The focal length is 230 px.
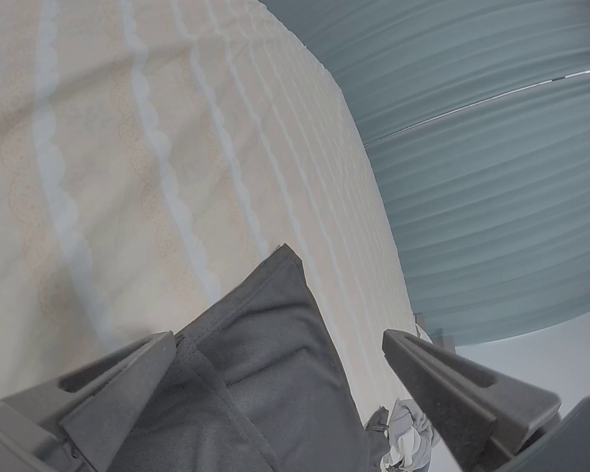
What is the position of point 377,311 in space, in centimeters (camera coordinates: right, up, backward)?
(21.8, -19.8, -56.8)

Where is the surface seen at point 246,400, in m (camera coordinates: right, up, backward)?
(-0.036, -0.131, -0.155)

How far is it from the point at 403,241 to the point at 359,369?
1.339 m

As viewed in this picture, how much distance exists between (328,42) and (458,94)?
3.109 ft

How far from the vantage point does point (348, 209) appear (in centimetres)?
52.9

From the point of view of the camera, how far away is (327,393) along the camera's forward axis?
257 mm

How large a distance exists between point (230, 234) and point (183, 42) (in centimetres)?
21.8

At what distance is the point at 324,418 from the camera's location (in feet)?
0.781

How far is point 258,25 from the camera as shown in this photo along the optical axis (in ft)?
1.227

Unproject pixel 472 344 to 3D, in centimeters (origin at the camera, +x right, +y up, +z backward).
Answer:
(150.7, -92.3, -154.9)

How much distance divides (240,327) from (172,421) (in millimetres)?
86

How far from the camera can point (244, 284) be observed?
0.193m

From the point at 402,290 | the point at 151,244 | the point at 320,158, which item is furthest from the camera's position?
the point at 402,290

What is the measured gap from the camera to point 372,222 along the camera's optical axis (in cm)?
77.4

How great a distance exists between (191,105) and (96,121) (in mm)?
96

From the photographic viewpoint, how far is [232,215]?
20.2 cm

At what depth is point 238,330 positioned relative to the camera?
0.171 m

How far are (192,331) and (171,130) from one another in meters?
0.157

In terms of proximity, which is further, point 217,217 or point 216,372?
point 217,217

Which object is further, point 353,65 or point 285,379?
point 353,65

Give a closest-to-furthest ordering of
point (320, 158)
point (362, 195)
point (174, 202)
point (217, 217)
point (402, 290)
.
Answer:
point (174, 202) → point (217, 217) → point (320, 158) → point (362, 195) → point (402, 290)

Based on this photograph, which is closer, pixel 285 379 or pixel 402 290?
pixel 285 379

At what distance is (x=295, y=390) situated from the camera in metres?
0.208
